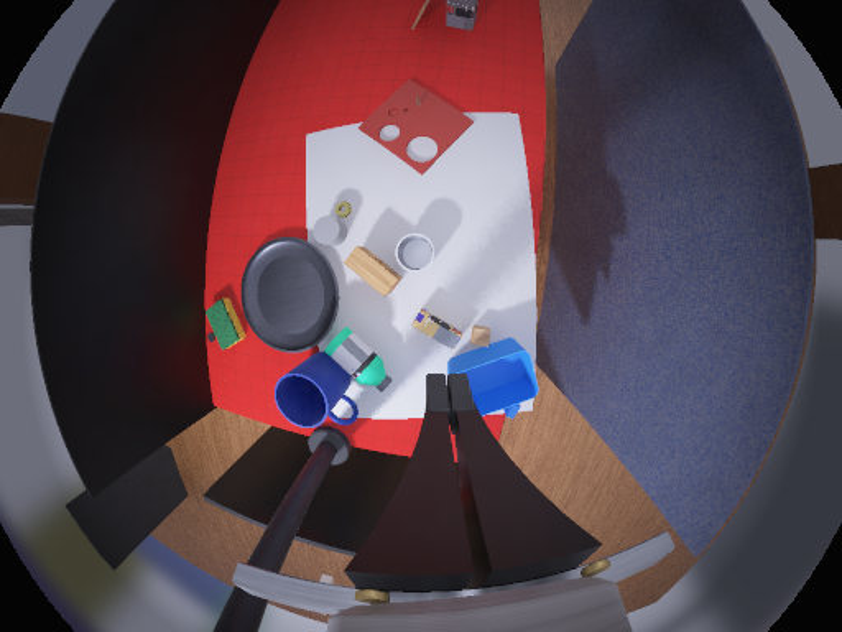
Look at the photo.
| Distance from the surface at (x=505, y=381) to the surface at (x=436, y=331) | 16.3 centimeters |
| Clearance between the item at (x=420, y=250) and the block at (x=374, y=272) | 1.7 centimeters |
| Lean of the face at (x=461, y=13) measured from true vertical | 0° |
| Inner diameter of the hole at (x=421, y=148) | 5.4 centimeters |
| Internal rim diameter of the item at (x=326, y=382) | 8.8 centimeters |
